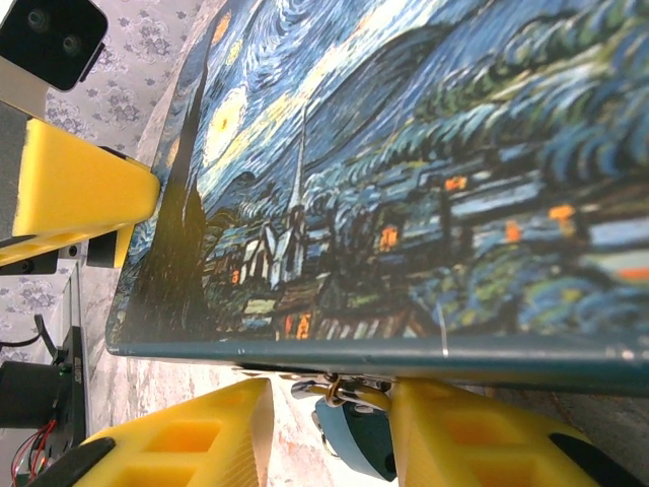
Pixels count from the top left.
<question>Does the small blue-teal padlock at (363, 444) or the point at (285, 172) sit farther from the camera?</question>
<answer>The small blue-teal padlock at (363, 444).</answer>
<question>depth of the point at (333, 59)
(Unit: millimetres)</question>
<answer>About 71 mm.</answer>
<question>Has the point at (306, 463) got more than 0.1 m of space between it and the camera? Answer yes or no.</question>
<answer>Yes.</answer>
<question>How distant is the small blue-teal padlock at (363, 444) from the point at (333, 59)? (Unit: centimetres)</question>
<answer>About 8.6 cm.</answer>
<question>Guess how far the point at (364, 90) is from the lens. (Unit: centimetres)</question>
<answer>About 6.1 cm.</answer>
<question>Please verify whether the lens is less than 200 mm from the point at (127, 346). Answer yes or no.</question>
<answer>Yes.</answer>
